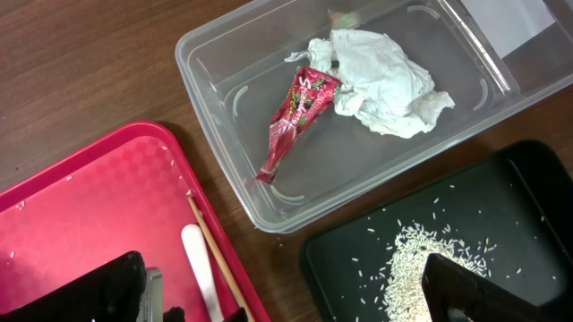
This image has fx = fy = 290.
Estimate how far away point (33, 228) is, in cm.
32.4
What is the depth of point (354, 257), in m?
0.304
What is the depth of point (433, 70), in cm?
33.8
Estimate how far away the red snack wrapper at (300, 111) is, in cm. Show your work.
Physical span: about 13.3 cm
Endpoints: (265, 181), (321, 72)
Span in the image = sqrt((321 - 265)^2 + (181 - 72)^2) = 123 px
Distance = focal length * physical span / span in the image = 290 * 13.3 / 123 = 31.4 cm
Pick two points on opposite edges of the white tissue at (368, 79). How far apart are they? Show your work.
Physical span: about 14.8 cm
Endpoints: (326, 40), (425, 131)
Span in the image = sqrt((425 - 326)^2 + (131 - 40)^2) = 134 px
